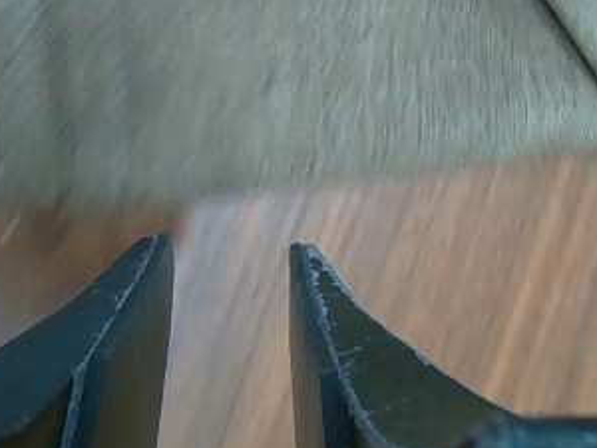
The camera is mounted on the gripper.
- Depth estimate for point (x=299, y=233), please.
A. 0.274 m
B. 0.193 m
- B.
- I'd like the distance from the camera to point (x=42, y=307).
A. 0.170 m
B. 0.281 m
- A.
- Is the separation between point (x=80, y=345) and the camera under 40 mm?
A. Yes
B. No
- B.
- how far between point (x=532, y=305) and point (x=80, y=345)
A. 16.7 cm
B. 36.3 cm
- A.
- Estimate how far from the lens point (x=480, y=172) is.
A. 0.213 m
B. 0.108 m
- A.
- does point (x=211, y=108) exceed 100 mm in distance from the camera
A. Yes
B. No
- A.
